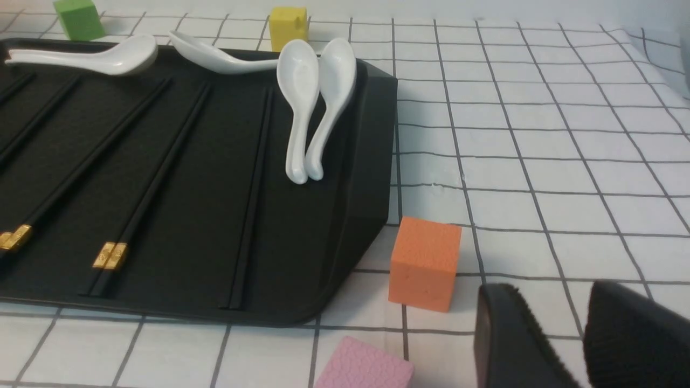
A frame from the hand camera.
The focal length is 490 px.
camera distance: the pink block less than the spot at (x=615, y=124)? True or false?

true

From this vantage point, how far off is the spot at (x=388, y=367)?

around 22.9 centimeters

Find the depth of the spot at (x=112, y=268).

around 31.1 centimeters

